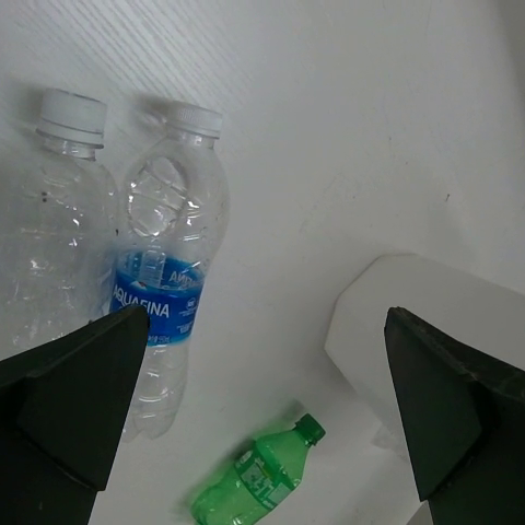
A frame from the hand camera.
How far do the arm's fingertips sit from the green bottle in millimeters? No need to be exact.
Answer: 336 mm
